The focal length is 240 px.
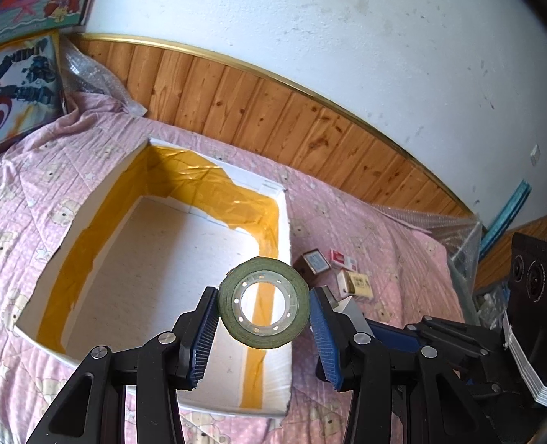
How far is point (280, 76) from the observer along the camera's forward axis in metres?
0.519

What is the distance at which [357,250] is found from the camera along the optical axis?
1.810 ft

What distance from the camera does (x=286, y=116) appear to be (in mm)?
590

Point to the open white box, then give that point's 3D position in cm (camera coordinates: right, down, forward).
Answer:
[173,261], at (-14.4, 5.7, 31.8)

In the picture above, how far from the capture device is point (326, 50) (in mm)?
468

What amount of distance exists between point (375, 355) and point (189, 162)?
0.335 metres

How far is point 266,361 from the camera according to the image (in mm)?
203

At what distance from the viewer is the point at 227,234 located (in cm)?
40.3

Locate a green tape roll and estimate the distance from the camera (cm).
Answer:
(288, 284), 12.0 cm

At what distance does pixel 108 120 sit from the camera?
463mm

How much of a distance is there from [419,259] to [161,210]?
30.11 inches

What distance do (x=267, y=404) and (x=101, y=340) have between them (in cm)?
19.8

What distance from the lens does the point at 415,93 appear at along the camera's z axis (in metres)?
0.518

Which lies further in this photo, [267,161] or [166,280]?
[267,161]

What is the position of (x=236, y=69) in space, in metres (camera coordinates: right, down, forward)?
(-0.089, -0.385, 0.503)

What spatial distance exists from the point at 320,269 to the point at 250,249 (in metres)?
0.123

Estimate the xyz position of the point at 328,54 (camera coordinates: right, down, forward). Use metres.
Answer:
(0.143, -0.422, 0.475)

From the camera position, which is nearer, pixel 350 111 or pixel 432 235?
pixel 350 111

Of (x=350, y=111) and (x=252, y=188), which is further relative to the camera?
(x=350, y=111)
